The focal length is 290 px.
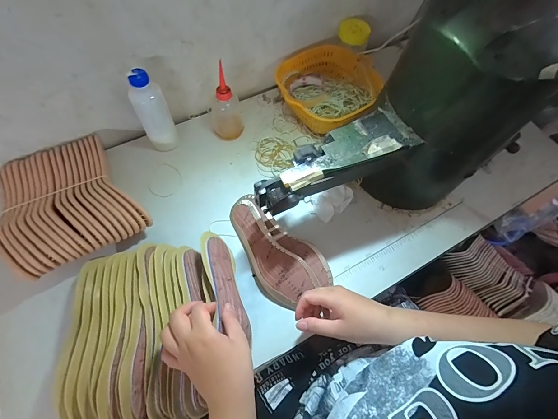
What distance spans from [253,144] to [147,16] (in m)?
0.283

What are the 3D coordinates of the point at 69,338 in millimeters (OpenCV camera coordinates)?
(-300, 185, 412)

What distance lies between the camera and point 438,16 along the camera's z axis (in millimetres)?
351

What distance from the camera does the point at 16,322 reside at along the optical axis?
1.498 feet

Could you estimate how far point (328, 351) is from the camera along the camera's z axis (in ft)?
1.643

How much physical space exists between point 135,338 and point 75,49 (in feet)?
1.436

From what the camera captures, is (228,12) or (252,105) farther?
(252,105)

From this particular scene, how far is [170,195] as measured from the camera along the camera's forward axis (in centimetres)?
57.4

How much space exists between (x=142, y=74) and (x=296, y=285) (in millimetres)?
433

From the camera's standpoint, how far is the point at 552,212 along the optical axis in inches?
44.49

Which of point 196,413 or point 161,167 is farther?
point 161,167

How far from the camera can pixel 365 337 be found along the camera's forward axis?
0.378 metres

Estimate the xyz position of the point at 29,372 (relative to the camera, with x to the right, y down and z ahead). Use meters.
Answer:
(-0.377, 0.246, 0.434)

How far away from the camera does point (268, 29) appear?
578 millimetres

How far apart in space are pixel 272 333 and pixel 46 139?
536 mm

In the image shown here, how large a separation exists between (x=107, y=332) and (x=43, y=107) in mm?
386

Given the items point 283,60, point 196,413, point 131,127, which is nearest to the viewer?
point 196,413

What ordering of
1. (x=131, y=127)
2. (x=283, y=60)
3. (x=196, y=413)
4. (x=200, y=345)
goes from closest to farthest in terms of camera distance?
1. (x=200, y=345)
2. (x=196, y=413)
3. (x=131, y=127)
4. (x=283, y=60)

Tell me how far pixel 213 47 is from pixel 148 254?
0.397 m

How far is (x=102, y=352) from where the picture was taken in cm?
39.0

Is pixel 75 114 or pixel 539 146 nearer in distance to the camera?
pixel 75 114

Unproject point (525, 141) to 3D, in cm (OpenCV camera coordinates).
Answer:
(53.8, -14.8, 62.8)

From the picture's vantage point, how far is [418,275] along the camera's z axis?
1.057m
